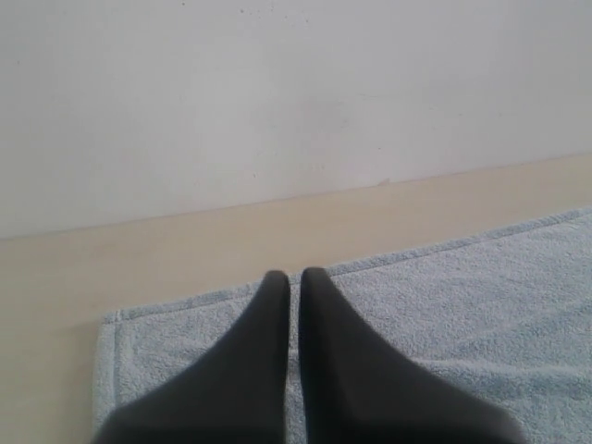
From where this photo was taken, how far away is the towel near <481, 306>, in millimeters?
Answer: Estimated at 456 millimeters.
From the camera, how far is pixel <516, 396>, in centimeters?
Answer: 36 centimeters, roughly.
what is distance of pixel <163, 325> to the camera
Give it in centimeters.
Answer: About 45 centimeters from the camera.
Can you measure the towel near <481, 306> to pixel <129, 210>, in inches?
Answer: My estimate is 19 inches.
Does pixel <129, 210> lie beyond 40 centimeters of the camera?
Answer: yes
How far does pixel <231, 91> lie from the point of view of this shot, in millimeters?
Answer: Pixel <231, 91> sits about 631 millimeters away.
